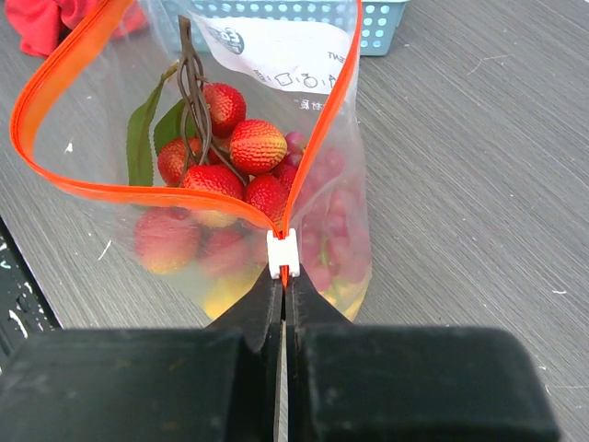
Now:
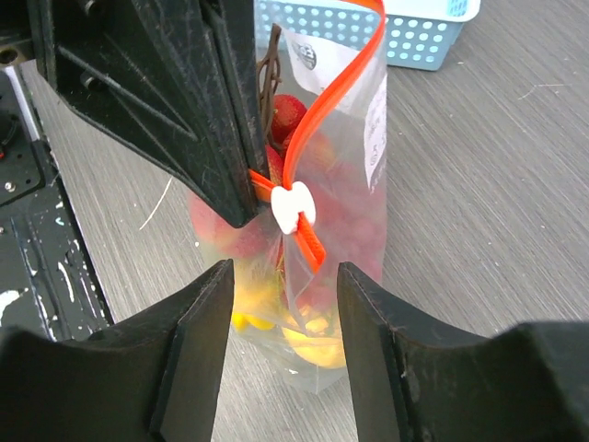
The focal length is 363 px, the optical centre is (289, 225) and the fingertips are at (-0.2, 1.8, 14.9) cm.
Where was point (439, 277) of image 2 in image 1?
[420, 261]
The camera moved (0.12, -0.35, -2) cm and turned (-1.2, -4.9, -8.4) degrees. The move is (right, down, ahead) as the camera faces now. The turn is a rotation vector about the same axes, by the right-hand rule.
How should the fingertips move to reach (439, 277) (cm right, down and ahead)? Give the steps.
In image 1: (420, 261)
Lens distortion: small
With the camera's turn undone = (420, 261) rotated by (1.2, 4.9, 8.4) degrees = (449, 276)
Shift in x = 449 - 439 = 10 px
Pixels from centre = 449 - 289 = 160 px
Depth = (focal length * move right - pixels from centre * move ahead) / shift = (363 * 0.12 - 160 * (-2)) / 10 = (43.56 - (-320)) / 10 = 363.56 / 10 = 36.4 cm
Right of the camera = (x - centre x) * depth / focal length = (439 - 289) * 36.4 / 363 = 15.0 cm
Down from the camera = (y - centre y) * depth / focal length = (277 - 225) * 36.4 / 363 = 5.2 cm
Offset = (right, down, depth) - fingertips = (15.0, 5.2, 36.4) - (-0.2, 1.8, 14.9) = (15.2, 3.4, 21.5) cm
Between the fingers? no
